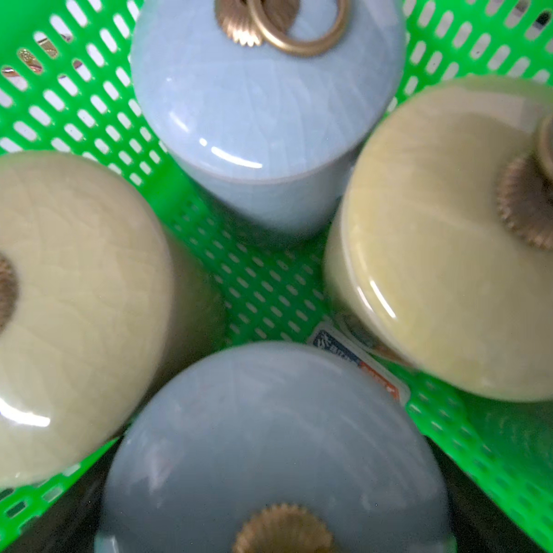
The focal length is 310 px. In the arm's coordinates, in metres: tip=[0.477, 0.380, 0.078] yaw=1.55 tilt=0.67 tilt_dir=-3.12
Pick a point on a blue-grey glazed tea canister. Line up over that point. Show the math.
Blue-grey glazed tea canister: at (271, 450)
Where the gripper would land: (272, 450)
Error right in the picture ≈ 0.000 m
Error up in the picture ≈ 0.010 m
Picture right, in the arm's axes = (cos(yaw), sin(yaw)) = (cos(1.55), sin(1.55)) = (0.021, 1.000)
Picture up, in the arm's axes = (-sin(yaw), cos(yaw)) = (-1.000, 0.021)
Move = error right · picture right + error up · picture up = 0.000 · (0.021, 1.000) + 0.010 · (-1.000, 0.021) = (-0.010, 0.000) m
Target = tip + move = (0.477, 0.380) + (-0.010, 0.000) = (0.467, 0.380) m
Length of the move = √((-0.010)² + 0.000²) = 0.010 m
Lined up before moving (within 0.02 m)? 0.010 < 0.02, so yes
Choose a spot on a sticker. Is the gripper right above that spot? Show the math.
Sticker: at (326, 338)
Where the gripper would land: (272, 450)
Error right in the picture ≈ 0.025 m
Error up in the picture ≈ 0.033 m
Picture right, in the arm's axes = (cos(yaw), sin(yaw)) = (cos(1.55), sin(1.55)) = (0.021, 1.000)
Picture up, in the arm's axes = (-sin(yaw), cos(yaw)) = (-1.000, 0.021)
Move = error right · picture right + error up · picture up = 0.025 · (0.021, 1.000) + 0.033 · (-1.000, 0.021) = (-0.032, 0.026) m
Target = tip + move = (0.477, 0.380) + (-0.032, 0.026) = (0.445, 0.406) m
Length of the move = √((-0.032)² + 0.026²) = 0.041 m
Lined up (within 0.02 m)? 0.041 ≥ 0.02, so no
